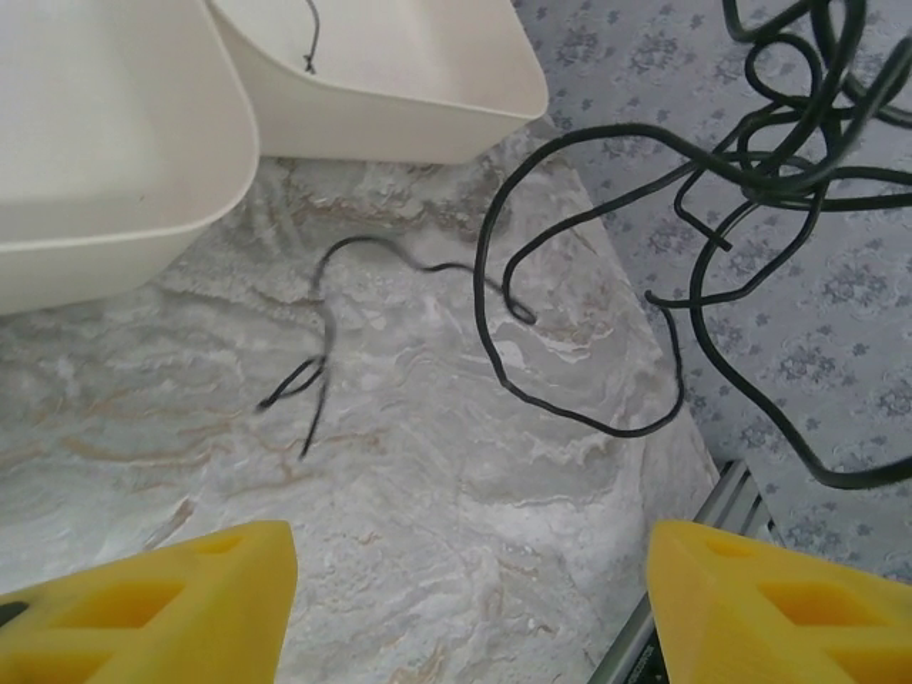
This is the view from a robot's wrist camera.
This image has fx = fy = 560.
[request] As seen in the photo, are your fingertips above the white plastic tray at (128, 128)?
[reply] no
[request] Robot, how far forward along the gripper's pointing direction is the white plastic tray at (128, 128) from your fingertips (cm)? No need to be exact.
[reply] 19 centimeters
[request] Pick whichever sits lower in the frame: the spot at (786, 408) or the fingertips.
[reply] the fingertips
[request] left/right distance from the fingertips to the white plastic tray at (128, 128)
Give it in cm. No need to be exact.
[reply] left 15 centimeters
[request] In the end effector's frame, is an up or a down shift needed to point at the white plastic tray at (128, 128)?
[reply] up
